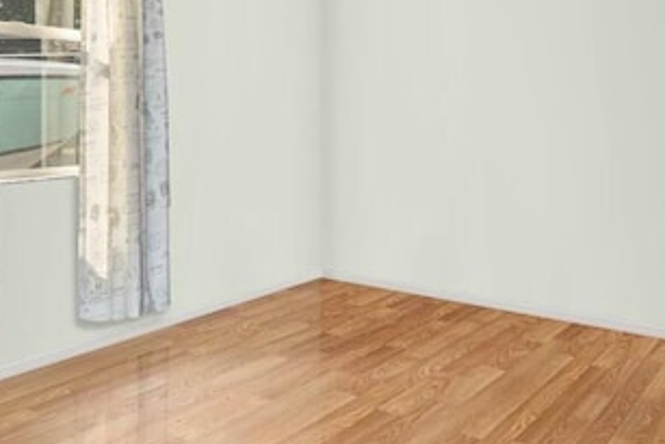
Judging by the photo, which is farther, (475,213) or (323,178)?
(323,178)

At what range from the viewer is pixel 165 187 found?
3.90 m

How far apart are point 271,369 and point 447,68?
84.5 inches

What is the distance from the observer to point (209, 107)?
423 cm

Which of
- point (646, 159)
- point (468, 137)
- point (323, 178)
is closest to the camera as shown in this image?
point (646, 159)

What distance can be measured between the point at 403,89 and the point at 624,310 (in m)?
2.03

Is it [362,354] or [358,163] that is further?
[358,163]

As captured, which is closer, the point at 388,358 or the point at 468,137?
the point at 388,358

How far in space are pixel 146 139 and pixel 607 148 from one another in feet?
8.31

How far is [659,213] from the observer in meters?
3.33

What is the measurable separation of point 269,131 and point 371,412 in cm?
237

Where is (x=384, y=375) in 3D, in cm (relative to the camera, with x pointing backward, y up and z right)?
(-315, -69, 26)

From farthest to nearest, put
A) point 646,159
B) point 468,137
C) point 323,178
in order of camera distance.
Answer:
point 323,178
point 468,137
point 646,159

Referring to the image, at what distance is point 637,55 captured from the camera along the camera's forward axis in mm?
3294

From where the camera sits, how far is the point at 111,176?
12.0ft

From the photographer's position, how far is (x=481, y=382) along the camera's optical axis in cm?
300

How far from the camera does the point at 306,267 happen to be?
197 inches

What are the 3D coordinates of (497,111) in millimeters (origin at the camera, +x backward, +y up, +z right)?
(-3992, 688, 1030)

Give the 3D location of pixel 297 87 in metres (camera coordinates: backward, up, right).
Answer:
(-4.78, 0.97, -0.23)

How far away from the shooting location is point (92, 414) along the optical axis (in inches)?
117

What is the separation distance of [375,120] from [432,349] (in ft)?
6.01

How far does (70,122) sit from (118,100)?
253 mm

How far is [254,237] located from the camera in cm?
460
